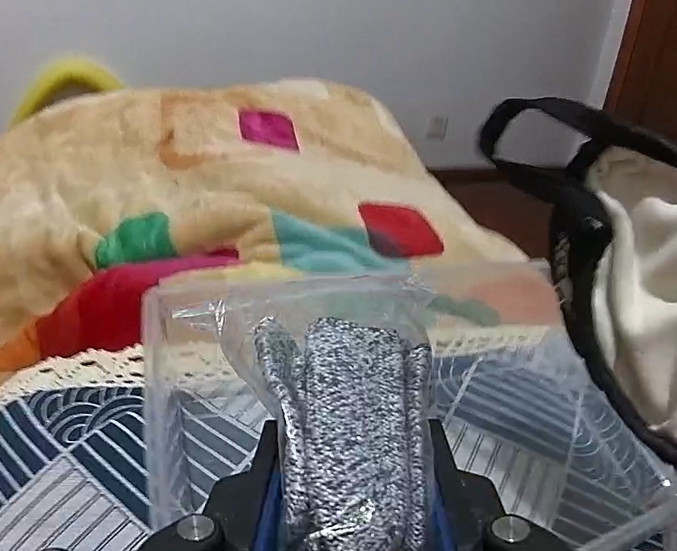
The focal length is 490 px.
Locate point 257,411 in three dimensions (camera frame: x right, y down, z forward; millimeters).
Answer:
(-43, 70, 249)

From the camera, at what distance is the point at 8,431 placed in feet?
0.703

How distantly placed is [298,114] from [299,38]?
816 mm

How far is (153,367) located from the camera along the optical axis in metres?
0.171

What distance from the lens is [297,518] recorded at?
0.267ft

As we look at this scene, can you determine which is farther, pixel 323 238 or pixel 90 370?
pixel 323 238

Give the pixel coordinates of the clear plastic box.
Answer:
(620, 500)

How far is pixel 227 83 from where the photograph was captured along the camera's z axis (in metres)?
1.395

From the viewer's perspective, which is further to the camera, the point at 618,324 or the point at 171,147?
the point at 171,147

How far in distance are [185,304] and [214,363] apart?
0.228ft

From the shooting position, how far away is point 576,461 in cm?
24.1

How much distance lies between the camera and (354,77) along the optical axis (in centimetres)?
155.3

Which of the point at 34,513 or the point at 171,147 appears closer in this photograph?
the point at 34,513

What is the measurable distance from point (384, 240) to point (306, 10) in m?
1.110

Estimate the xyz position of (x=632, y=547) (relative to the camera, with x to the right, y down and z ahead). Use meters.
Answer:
(0.149, 0.135, 0.189)

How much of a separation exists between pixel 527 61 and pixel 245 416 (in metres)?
1.976

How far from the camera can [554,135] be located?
2095 mm

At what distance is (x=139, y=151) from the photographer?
60.1cm
